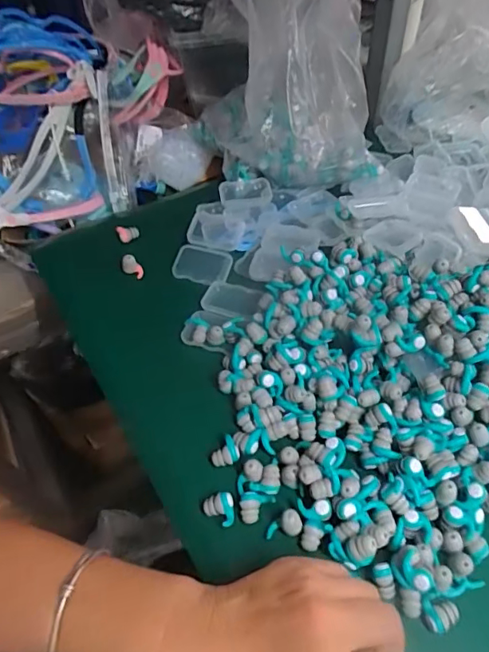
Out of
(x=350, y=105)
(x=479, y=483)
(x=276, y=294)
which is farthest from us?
(x=350, y=105)

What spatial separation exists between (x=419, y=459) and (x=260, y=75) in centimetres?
39.3

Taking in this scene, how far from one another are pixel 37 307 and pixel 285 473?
15.45 inches

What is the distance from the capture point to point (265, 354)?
1.311ft

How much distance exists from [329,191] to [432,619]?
415 millimetres

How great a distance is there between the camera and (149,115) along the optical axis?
63.2cm

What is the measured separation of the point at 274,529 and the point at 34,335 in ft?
1.340

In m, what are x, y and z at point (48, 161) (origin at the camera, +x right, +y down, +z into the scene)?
(-0.228, -0.194, 0.602)

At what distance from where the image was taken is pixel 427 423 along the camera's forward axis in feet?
1.128

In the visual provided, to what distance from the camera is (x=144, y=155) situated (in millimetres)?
616

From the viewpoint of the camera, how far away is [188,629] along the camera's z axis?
0.258m

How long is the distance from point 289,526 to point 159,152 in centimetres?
47.0

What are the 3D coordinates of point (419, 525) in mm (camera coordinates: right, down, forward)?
(113, 129, 310)

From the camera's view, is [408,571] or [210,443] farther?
[210,443]

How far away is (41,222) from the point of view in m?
0.597

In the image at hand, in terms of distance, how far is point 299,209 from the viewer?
0.528 m

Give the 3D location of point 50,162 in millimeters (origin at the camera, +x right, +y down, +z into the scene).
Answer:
(-226, -194, 604)

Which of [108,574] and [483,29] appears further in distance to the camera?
[483,29]

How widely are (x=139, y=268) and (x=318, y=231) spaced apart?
17.9 cm

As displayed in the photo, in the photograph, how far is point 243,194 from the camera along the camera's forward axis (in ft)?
1.774

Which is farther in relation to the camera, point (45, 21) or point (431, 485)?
point (45, 21)

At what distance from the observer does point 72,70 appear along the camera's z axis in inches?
21.78

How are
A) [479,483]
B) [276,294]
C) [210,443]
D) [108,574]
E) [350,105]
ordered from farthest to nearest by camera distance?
[350,105]
[276,294]
[210,443]
[479,483]
[108,574]
